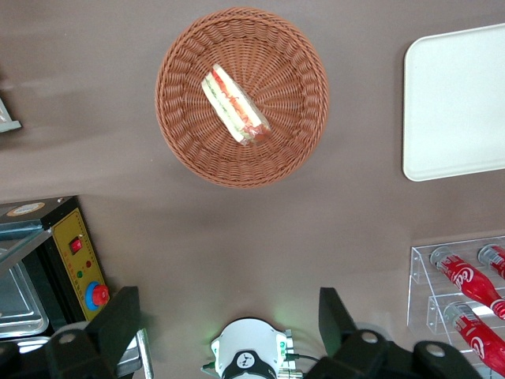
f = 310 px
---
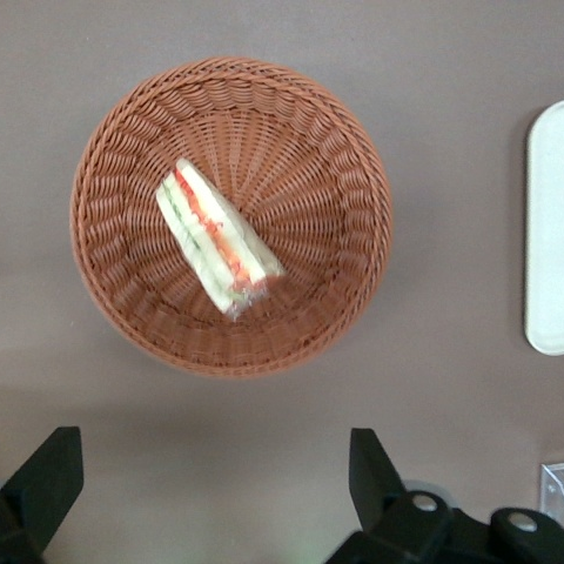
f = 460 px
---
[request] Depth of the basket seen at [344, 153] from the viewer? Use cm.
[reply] 40.4 centimetres
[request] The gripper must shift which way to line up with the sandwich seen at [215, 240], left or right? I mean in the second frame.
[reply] left
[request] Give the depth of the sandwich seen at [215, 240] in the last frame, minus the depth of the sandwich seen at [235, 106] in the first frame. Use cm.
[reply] -10.1 centimetres
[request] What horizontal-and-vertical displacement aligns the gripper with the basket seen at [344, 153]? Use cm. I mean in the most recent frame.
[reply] right by 9.5 centimetres, up by 13.0 centimetres
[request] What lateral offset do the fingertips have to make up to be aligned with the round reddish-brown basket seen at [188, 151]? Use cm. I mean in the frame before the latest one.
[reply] left by 10.5 centimetres
